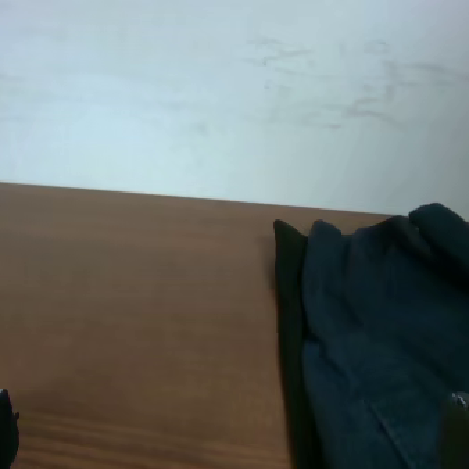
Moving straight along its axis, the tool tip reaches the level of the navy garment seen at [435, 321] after 25.7 cm.
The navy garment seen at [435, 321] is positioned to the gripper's right.
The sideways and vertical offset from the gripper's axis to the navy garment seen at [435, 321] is 17.9 cm to the right and 14.8 cm down.
